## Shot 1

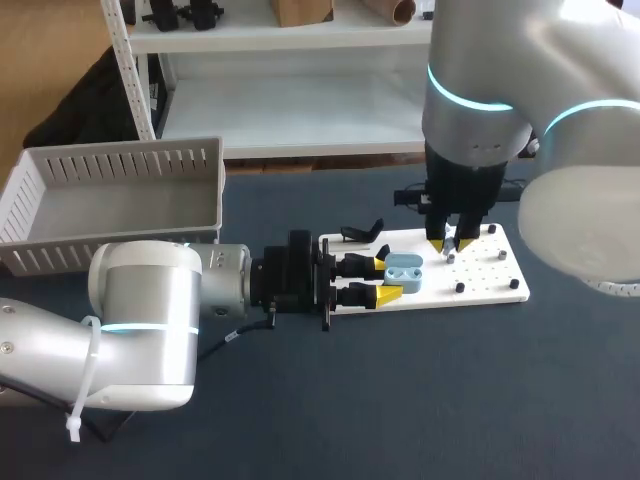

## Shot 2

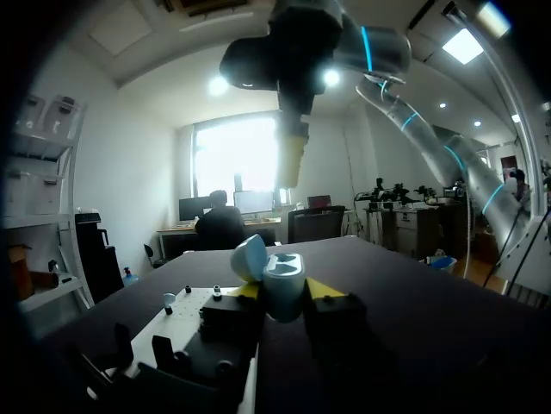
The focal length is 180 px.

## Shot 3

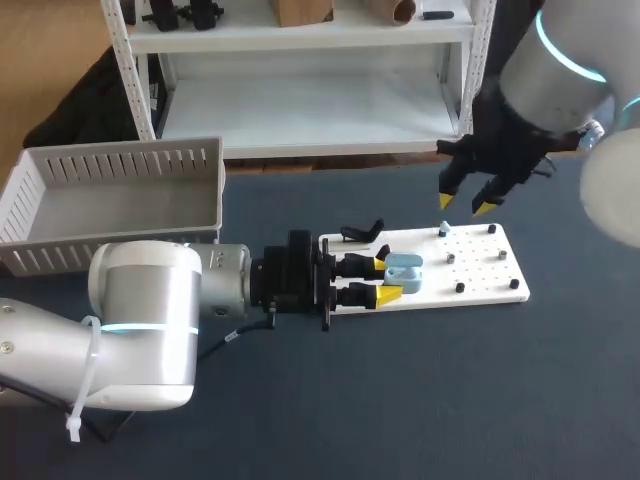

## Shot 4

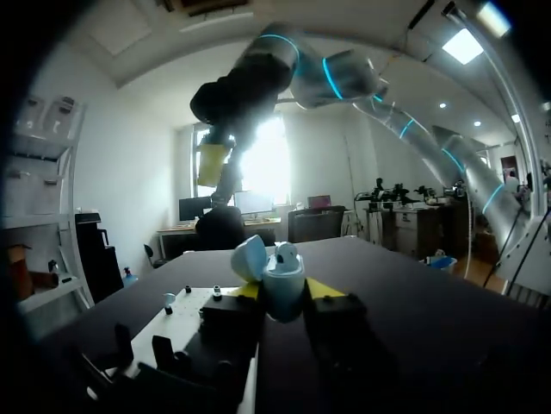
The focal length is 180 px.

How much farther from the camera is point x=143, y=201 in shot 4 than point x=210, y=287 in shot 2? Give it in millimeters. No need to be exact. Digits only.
1481

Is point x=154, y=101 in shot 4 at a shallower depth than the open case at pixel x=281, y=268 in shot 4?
no

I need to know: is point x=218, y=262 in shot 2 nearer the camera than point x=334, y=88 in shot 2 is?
yes

